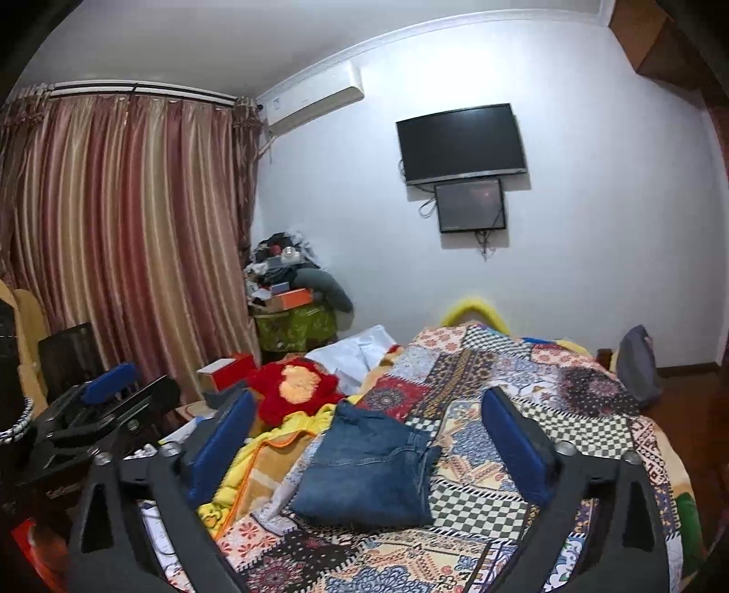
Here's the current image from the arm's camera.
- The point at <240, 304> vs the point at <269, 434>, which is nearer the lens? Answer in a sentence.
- The point at <269, 434> is nearer the lens.
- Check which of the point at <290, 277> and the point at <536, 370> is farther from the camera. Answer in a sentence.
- The point at <290, 277> sits farther back.
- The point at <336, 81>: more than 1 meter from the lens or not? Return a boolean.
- True
